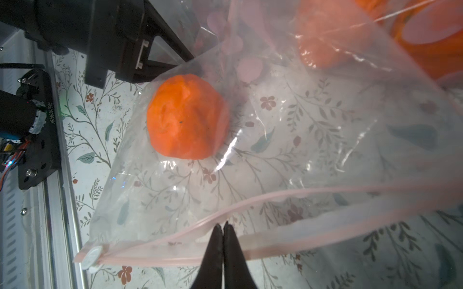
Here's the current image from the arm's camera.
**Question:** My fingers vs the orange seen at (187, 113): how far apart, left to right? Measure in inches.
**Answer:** left: 1.2

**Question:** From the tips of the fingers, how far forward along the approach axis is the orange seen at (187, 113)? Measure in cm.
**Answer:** 6.1

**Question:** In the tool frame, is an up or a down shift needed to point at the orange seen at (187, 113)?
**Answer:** up

